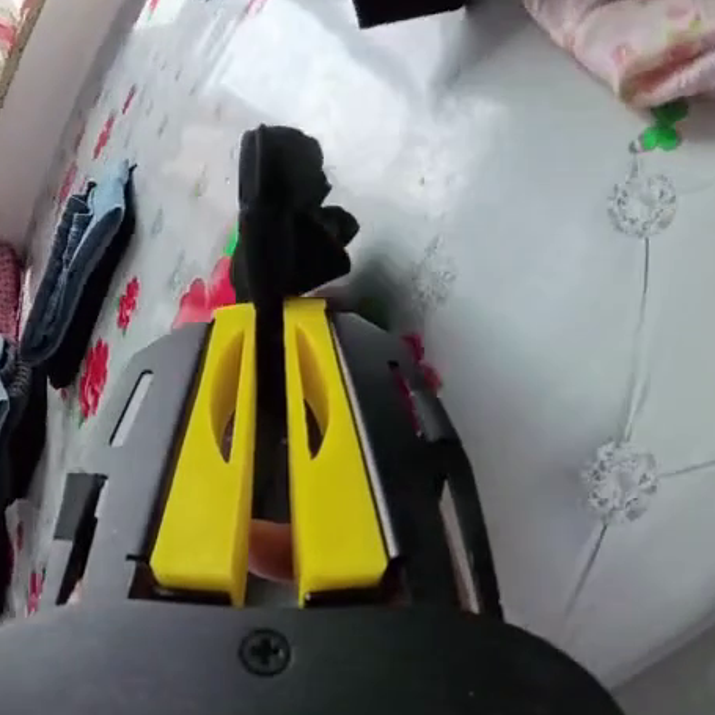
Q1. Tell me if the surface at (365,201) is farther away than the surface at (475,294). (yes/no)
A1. yes

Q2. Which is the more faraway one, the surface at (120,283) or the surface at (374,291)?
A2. Farther: the surface at (120,283)

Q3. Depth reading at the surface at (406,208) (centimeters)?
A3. Roughly 27.3 centimeters.

